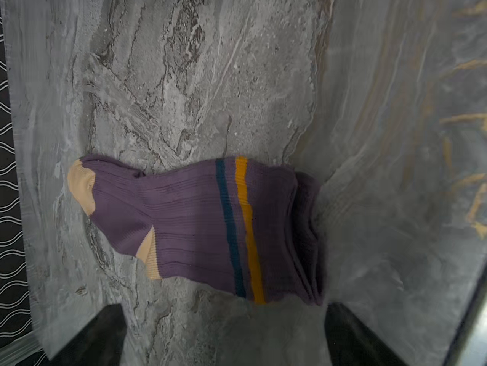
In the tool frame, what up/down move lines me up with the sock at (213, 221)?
Down 0.037 metres
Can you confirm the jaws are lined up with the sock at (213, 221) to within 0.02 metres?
No
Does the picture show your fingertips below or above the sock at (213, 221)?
Below
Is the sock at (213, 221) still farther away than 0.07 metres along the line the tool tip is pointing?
Yes
